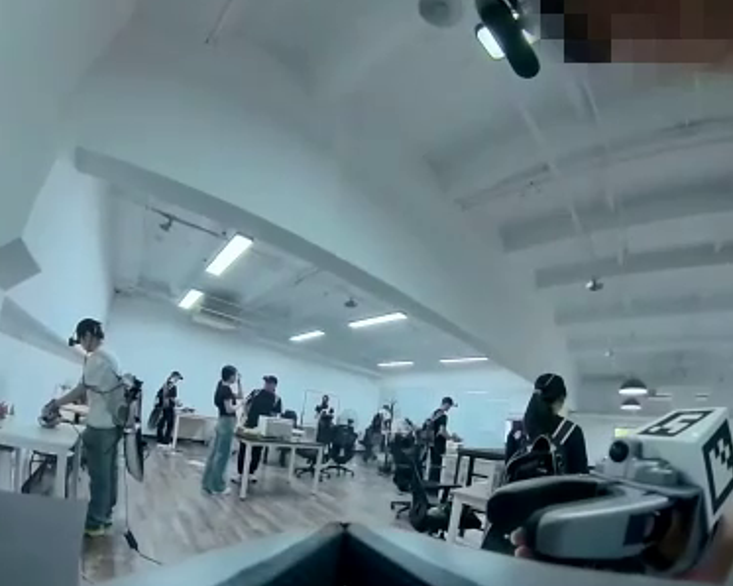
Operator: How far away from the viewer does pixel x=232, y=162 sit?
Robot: Pixel x=232, y=162 lies at roughly 1.50 metres from the camera.
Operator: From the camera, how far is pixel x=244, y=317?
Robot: The camera sees pixel x=244, y=317 at a depth of 4.79 metres.
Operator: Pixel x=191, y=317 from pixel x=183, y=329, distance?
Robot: The distance from pixel x=191, y=317 to pixel x=183, y=329 is 0.25 metres.
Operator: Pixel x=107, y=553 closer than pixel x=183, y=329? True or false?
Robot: True
